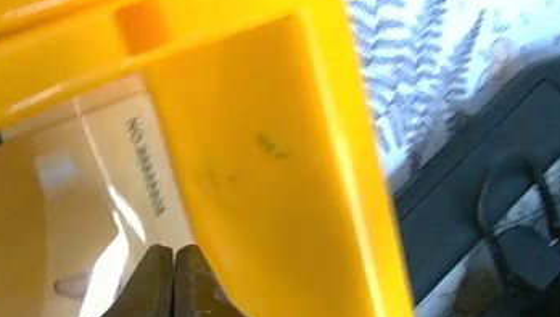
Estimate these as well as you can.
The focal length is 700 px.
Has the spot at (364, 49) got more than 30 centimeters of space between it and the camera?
nope

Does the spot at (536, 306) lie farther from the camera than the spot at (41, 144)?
yep

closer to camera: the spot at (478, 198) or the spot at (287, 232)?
The spot at (287, 232) is closer to the camera.

